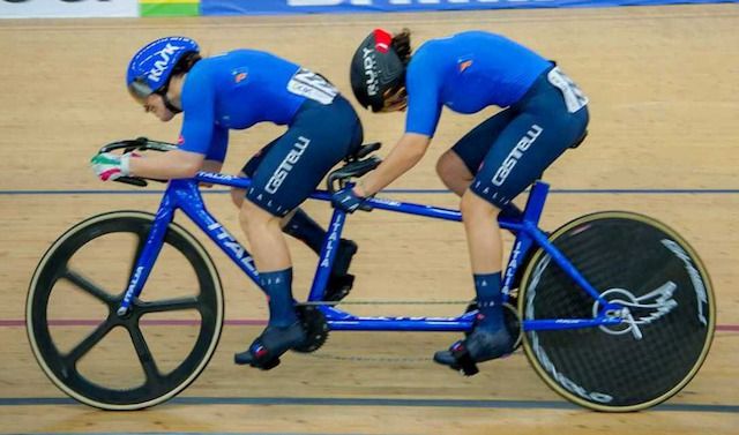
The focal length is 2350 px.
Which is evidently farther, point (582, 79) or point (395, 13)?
point (395, 13)

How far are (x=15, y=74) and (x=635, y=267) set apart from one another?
10.1 metres

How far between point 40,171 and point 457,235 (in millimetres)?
3060

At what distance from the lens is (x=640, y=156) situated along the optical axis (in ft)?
42.9

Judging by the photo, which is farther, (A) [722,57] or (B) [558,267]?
(A) [722,57]

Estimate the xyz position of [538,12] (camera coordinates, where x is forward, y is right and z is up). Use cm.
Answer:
(1939, 140, 170)

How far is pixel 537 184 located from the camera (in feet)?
23.9

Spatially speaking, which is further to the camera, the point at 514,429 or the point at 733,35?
the point at 733,35

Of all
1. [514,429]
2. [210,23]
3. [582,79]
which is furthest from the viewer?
[210,23]

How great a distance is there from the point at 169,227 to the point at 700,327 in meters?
1.68

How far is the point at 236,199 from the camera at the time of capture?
26.0 feet

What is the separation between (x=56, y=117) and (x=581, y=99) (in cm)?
811

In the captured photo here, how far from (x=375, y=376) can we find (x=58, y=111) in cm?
748

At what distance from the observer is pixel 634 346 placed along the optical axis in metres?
7.27

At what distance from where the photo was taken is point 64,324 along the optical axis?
25.6 feet

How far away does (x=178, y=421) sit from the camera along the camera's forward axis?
288 inches

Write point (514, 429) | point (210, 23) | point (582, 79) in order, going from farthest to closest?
1. point (210, 23)
2. point (582, 79)
3. point (514, 429)

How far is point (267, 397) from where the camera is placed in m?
7.66

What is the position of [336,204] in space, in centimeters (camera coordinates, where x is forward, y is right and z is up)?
(716, -10, 4)

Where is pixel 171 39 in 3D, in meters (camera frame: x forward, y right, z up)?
(7.43, -0.63, 0.56)

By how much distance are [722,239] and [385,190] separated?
7.47 ft

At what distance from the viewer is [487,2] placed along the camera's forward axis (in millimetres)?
19719

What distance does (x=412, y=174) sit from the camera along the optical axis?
12.9 meters
